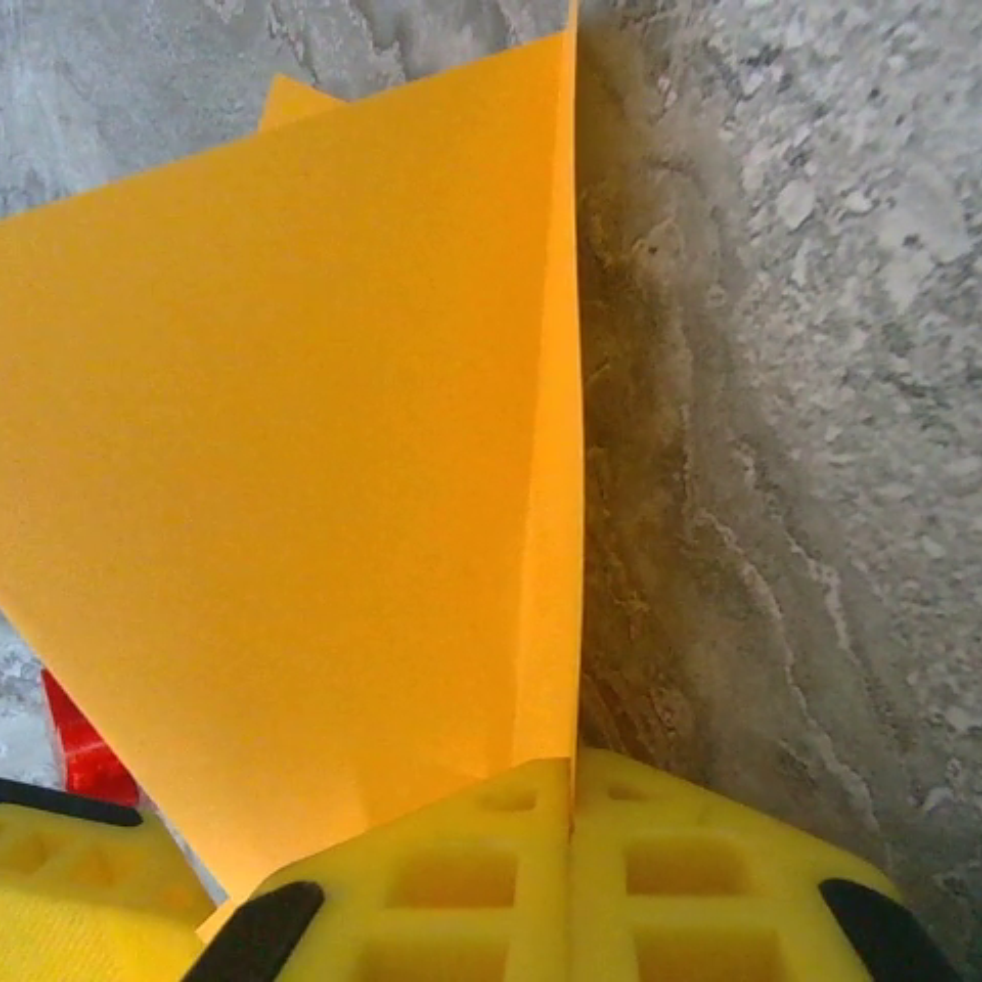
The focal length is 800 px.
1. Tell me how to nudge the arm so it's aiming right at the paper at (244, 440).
Left: 42 mm, up: 34 mm.
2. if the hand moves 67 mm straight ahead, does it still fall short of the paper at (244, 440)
No.
